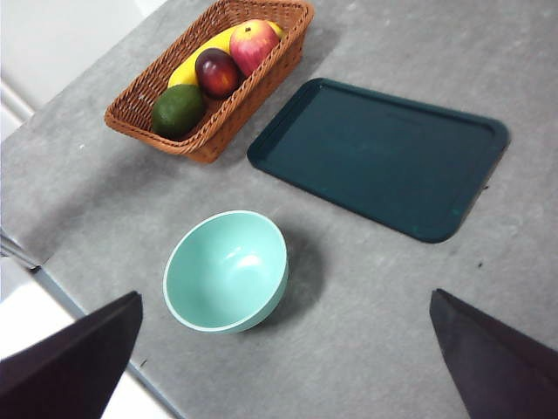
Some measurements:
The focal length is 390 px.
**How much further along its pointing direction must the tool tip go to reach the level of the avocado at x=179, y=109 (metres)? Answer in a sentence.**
Ignoring sideways offset, the avocado at x=179, y=109 is ahead of the fingertips along the gripper's axis by 0.426 metres.

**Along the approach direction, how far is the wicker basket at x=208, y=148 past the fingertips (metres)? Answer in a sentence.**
The fingertips would draw even with the wicker basket at x=208, y=148 after a forward move of 0.386 metres.

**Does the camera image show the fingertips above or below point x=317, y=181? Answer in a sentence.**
In the camera image, the fingertips are below point x=317, y=181.

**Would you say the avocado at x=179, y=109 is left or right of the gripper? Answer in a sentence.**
In this image, the avocado at x=179, y=109 sits on the gripper's left.

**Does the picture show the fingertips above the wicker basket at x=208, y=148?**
No.

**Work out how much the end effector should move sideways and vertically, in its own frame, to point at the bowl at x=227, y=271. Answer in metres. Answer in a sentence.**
The alignment correction needed for the bowl at x=227, y=271 in the gripper frame is 0.062 metres to the left and 0.137 metres down.

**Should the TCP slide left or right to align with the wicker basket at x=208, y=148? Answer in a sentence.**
The side of the gripper that the wicker basket at x=208, y=148 is on is the left.

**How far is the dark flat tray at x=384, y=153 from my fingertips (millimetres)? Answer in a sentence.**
The dark flat tray at x=384, y=153 lies roughly 356 millimetres from the fingertips.

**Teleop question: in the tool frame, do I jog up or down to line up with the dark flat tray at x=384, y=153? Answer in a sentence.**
To aim directly at the dark flat tray at x=384, y=153, the end effector must shift, in its own frame, down.

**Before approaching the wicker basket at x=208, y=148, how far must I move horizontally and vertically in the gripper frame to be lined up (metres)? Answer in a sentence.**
The alignment correction needed for the wicker basket at x=208, y=148 in the tool frame is 0.098 metres to the left and 0.037 metres down.

